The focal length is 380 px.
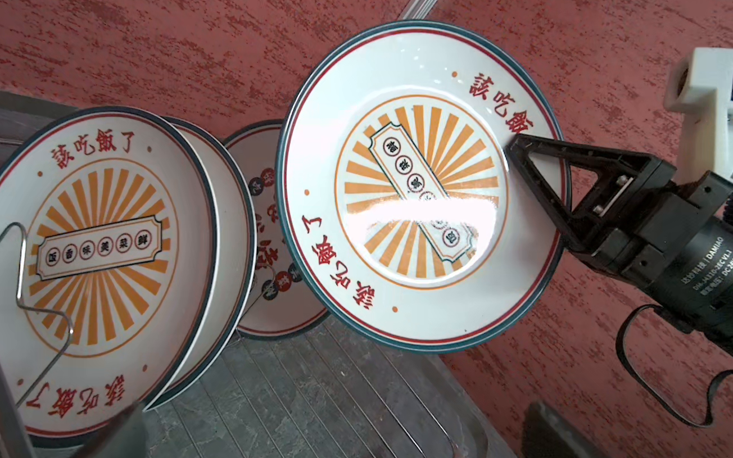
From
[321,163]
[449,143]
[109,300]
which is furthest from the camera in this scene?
[449,143]

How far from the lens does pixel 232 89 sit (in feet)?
2.11

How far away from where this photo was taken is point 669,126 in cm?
62.5

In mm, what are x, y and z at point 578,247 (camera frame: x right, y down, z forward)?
(128, 10, 244)

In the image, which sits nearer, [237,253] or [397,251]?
[237,253]

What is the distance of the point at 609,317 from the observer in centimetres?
65.7

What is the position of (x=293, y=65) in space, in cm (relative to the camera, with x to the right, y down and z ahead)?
(-14.0, -29.1, 69.7)

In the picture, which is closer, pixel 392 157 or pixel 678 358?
pixel 392 157

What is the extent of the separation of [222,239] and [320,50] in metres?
0.61

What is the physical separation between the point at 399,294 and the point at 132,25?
486mm

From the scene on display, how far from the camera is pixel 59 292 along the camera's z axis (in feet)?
0.70

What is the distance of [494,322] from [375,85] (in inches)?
6.69

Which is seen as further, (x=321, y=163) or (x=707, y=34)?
(x=707, y=34)

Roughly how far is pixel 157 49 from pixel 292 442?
50.6 centimetres

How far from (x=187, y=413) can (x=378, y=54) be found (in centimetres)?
29.5

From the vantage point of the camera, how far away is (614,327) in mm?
654

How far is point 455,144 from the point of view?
276 millimetres

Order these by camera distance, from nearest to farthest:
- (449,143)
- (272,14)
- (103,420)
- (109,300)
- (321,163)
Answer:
(103,420) < (109,300) < (321,163) < (449,143) < (272,14)

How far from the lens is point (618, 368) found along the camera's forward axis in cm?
65.2

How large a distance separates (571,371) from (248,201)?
656 mm

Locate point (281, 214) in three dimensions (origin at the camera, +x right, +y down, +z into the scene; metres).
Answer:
(-0.055, -0.009, 0.240)

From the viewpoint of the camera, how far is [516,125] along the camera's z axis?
27.8cm

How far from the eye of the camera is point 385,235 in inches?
10.48
